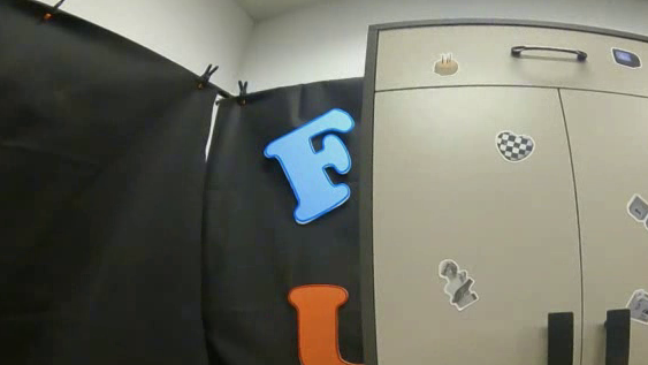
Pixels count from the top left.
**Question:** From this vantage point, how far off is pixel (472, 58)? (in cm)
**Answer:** 47 centimeters

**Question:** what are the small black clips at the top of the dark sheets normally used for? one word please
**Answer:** clamping

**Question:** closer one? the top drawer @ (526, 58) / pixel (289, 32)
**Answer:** The top drawer @ (526, 58)

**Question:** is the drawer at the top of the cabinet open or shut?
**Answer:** the drawer is shut.

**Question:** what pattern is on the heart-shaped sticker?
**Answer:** it has a black and white checkered pattern.

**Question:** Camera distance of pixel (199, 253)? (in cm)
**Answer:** 90 centimeters

